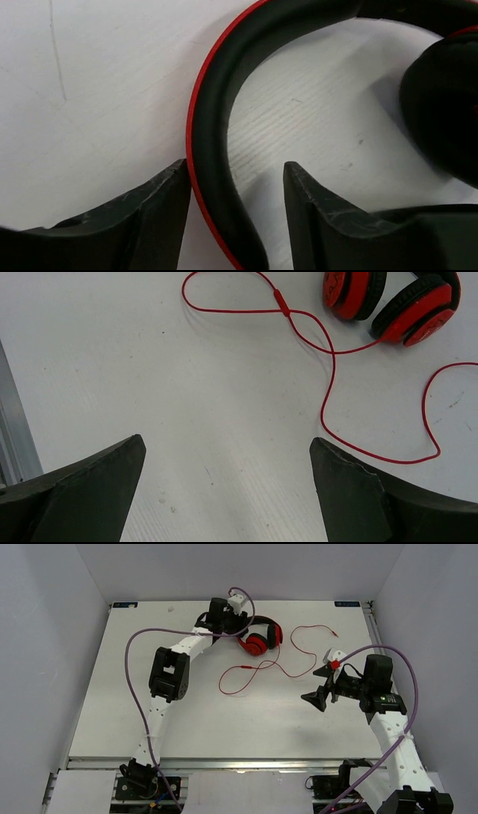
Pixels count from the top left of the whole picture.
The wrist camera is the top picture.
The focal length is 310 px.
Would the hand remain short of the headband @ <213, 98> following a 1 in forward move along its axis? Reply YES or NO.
NO

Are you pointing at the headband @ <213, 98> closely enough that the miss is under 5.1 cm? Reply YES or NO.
YES

